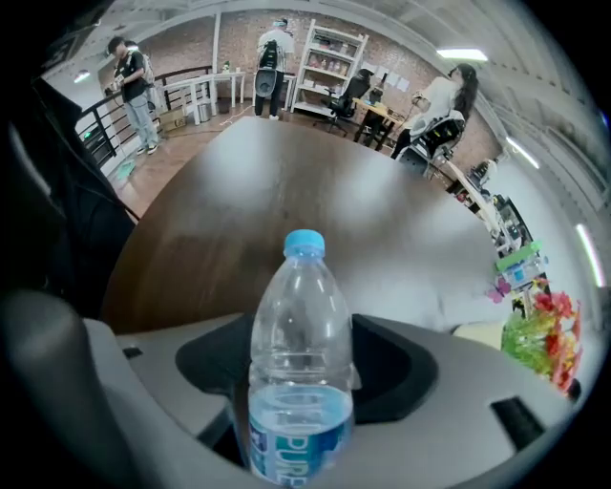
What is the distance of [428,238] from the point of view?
0.299m

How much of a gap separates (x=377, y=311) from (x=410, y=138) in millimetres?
1345

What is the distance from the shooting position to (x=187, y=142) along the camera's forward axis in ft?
5.603

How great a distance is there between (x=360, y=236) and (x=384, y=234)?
6.0 centimetres

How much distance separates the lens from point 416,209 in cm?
35.1

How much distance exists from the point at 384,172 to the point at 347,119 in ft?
14.470

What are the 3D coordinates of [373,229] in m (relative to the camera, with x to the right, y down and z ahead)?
(0.132, -0.030, 0.265)

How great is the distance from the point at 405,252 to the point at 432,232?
168mm

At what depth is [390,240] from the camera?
26.3cm

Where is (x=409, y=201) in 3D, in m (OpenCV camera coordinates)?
(0.299, -0.125, 0.360)

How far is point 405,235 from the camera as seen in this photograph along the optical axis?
0.281m

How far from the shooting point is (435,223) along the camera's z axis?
34.8cm

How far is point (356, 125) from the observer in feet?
10.770

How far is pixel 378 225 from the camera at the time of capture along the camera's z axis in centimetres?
27.4

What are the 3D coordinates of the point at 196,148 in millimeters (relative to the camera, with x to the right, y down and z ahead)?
(-1684, -1482, 1658)

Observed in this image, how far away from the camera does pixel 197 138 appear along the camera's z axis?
1.798 meters
